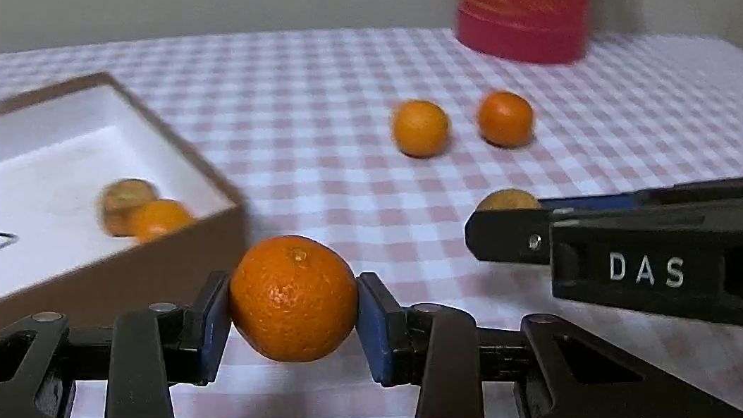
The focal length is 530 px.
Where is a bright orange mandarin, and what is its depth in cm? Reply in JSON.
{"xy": [293, 297], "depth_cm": 13.2}
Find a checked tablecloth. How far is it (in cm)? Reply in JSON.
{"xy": [329, 94], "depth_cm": 43.7}
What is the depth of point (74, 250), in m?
0.263
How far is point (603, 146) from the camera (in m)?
0.345
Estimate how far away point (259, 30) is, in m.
0.628
